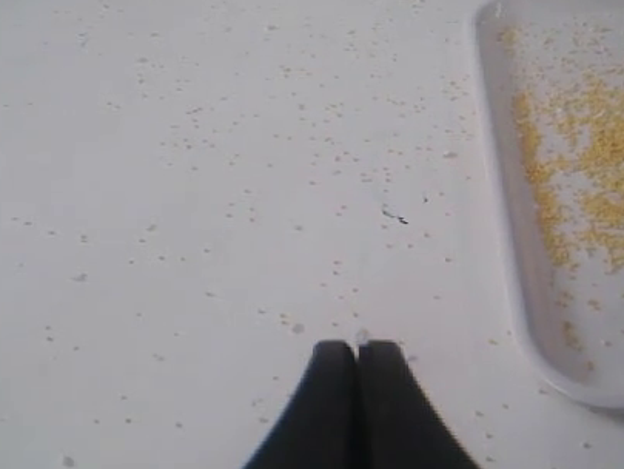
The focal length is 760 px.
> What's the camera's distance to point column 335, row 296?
Its depth is about 30.2 cm.
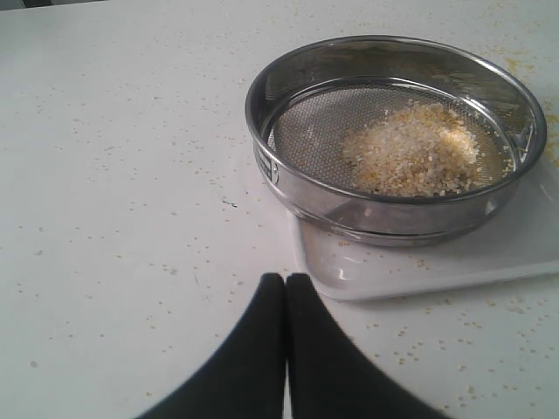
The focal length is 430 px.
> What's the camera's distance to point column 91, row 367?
Its depth is about 24.3 cm.
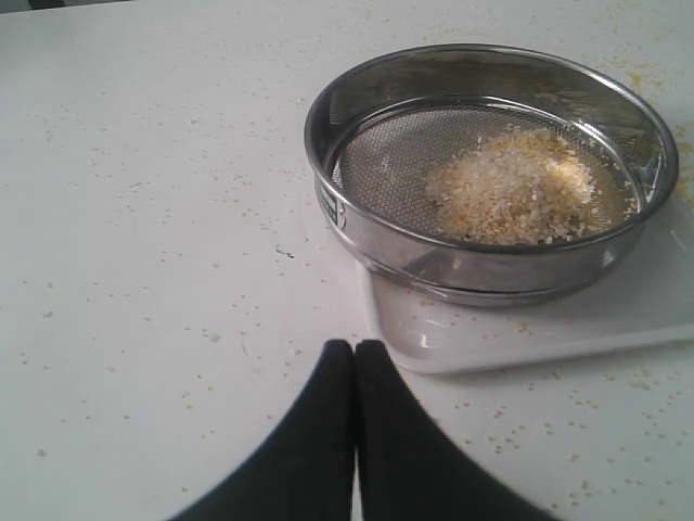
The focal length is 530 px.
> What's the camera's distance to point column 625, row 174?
Its depth is about 33.1 cm.
